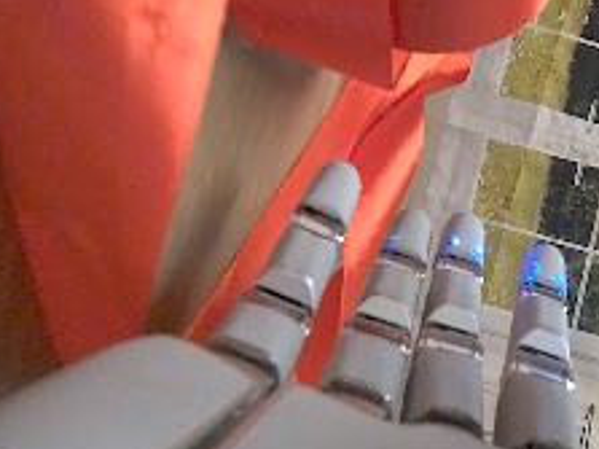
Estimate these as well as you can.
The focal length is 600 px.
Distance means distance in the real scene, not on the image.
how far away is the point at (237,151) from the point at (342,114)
3.6 inches
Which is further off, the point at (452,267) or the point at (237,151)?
The point at (237,151)
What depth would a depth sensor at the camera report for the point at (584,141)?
21.9 inches
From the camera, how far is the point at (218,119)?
7.7 inches
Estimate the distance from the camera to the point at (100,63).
4.3 inches
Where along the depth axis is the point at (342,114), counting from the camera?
11.4 inches
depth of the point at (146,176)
4.6 inches
